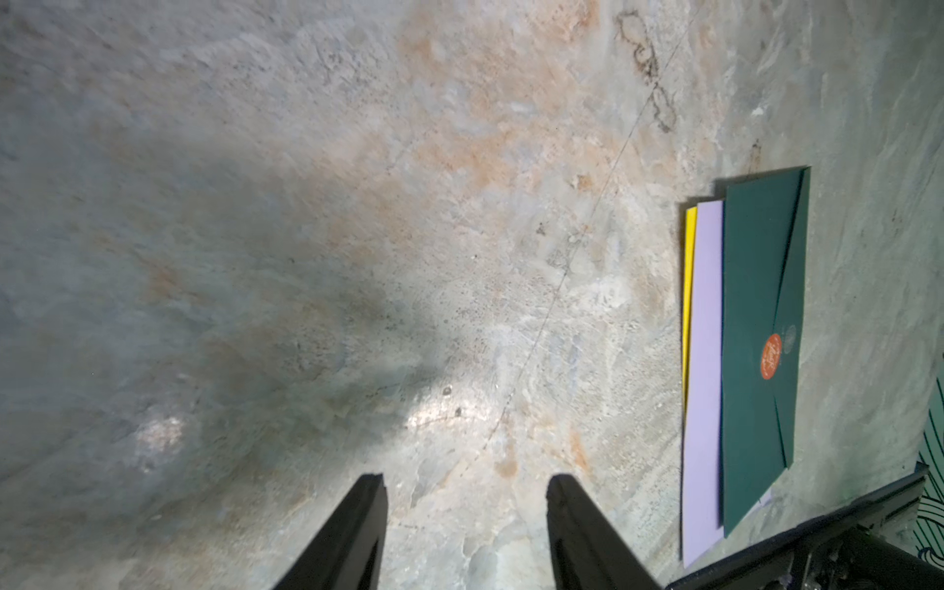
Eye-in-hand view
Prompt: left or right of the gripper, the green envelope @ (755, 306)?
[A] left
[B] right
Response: B

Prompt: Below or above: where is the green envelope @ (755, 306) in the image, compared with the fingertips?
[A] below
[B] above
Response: B

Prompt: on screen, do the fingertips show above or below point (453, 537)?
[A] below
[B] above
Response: B

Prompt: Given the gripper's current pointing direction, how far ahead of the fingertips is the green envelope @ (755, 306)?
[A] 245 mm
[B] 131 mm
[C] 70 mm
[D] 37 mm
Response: B

